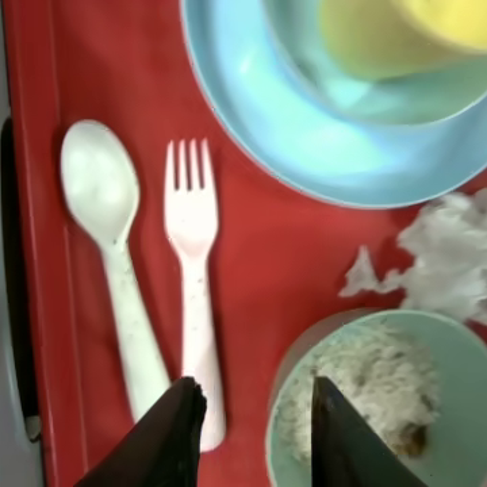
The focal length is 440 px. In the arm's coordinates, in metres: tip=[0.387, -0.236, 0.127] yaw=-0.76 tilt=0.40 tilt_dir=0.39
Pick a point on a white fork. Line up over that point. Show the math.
White fork: at (192, 244)
Spot straight below the gripper: (212, 284)
Error right in the image ≈ -0.010 m
Error up in the image ≈ 0.022 m
Image right, in the arm's axes = (cos(yaw), sin(yaw)) = (cos(-0.76), sin(-0.76)) = (0.725, -0.689)
Image up, in the arm's axes = (-sin(yaw), cos(yaw)) = (0.689, 0.725)
Move = error right × image right + error up × image up = -0.010 × (0.725, -0.689) + 0.022 × (0.689, 0.725) = (0.008, 0.023) m
Goal = tip + move = (0.387, -0.236) + (0.008, 0.023) = (0.395, -0.213) m
Distance to move = √(0.008² + 0.023²) = 0.024 m
Lined up before the move (within 0.02 m)? 0.024 ≥ 0.02, so no
